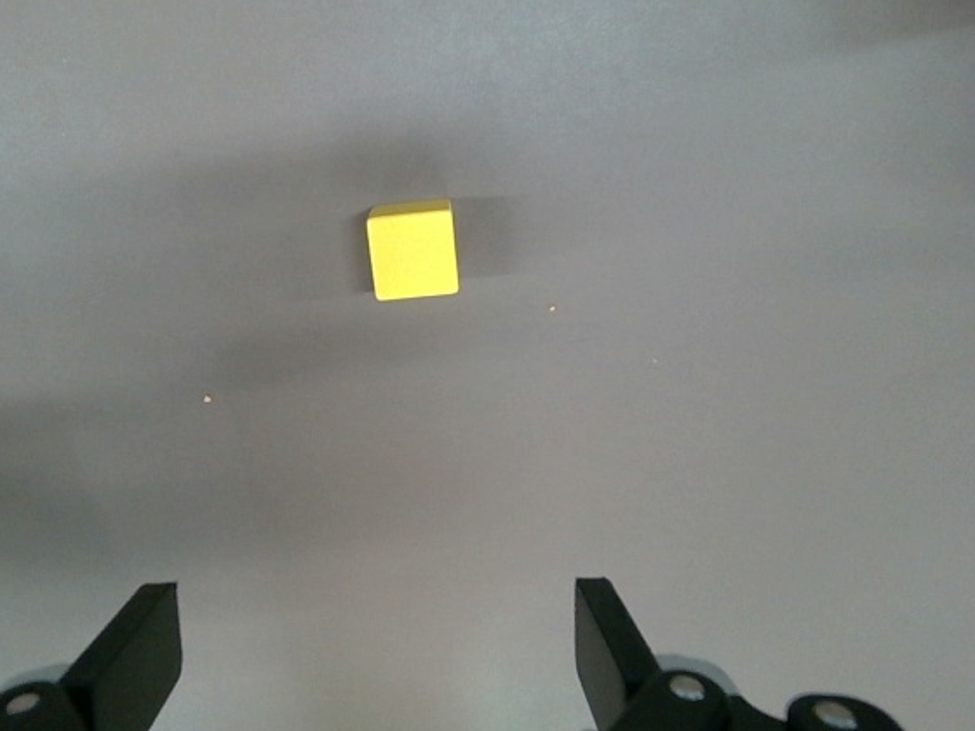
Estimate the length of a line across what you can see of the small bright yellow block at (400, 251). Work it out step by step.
Physical size ≈ 4.8 cm
Endpoints: (371, 254), (454, 246)
Size in the image = sqrt((454 - 371)^2 + (254 - 246)^2) = 83 px
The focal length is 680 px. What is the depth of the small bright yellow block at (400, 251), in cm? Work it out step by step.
Depth = focal length * physical size / size in the image = 680 * 4.8 / 83 = 39.3 cm
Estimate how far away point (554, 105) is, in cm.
40.6
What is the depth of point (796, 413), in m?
0.48
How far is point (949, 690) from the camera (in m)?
0.57
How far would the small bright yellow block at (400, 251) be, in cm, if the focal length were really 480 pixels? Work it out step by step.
Depth = focal length * physical size / size in the image = 480 * 4.8 / 83 = 27.8 cm
